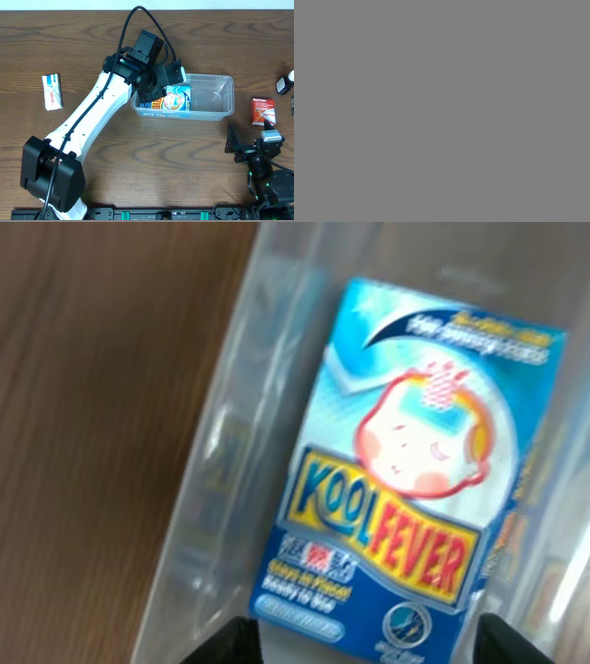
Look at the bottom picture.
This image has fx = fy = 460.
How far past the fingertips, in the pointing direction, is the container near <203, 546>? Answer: 15.1 centimeters
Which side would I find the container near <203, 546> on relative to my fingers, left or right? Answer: left
